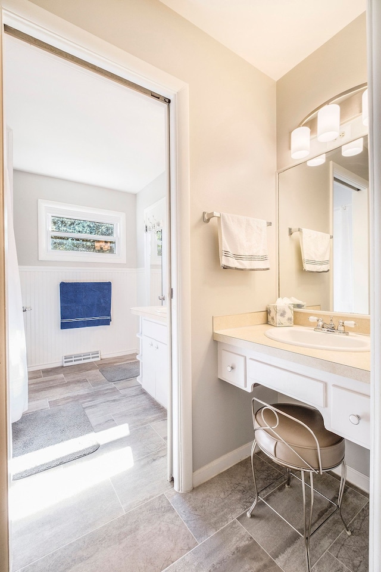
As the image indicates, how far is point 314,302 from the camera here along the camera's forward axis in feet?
5.45

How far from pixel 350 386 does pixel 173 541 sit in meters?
1.03

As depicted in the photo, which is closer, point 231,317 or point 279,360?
point 279,360

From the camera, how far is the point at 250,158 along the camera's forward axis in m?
1.69

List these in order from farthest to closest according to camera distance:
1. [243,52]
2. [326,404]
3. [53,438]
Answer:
[53,438], [243,52], [326,404]

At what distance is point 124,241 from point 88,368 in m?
1.96

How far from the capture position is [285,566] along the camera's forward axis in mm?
1003

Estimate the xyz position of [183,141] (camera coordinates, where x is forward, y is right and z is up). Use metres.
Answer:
(1.34, -0.04, 0.77)

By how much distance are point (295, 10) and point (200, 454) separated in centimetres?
251

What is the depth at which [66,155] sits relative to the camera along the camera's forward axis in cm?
284

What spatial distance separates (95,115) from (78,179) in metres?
1.56

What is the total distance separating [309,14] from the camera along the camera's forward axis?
1.37 meters

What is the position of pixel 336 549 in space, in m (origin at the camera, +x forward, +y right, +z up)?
(1.06, 0.62, -1.12)

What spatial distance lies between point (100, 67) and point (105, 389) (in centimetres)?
270

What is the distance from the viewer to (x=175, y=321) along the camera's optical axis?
54.4 inches

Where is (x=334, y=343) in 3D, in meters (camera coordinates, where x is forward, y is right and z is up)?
(1.39, 0.80, -0.32)

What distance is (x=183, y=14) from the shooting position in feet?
4.36

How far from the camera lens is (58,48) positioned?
1.06 meters

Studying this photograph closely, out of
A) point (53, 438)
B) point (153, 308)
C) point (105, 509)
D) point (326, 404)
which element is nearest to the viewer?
point (326, 404)

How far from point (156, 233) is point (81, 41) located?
2.48 meters

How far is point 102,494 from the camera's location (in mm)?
1390

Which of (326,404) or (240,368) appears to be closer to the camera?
(326,404)
